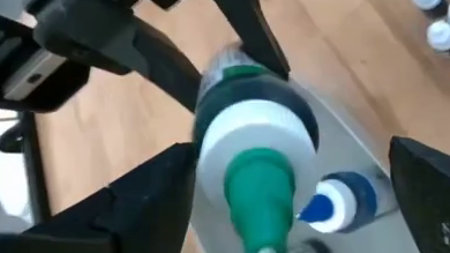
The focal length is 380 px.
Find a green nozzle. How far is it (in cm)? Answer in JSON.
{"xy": [260, 176], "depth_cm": 7.3}
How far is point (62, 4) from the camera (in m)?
0.14
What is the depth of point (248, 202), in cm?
6.9
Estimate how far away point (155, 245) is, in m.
0.08
